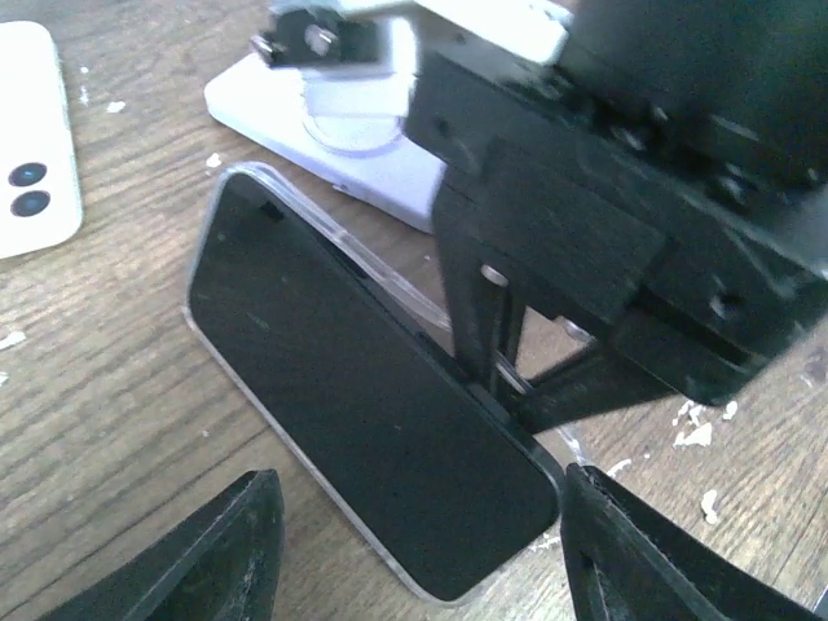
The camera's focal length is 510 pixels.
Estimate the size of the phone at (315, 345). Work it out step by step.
Real size ~ 14.5 cm
Edges: (205, 227), (511, 556)
Size in pixels = sqrt((511 - 205)**2 + (556 - 227)**2) = 449 px
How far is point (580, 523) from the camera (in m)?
0.083
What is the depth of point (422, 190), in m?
0.238
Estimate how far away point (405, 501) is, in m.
0.157
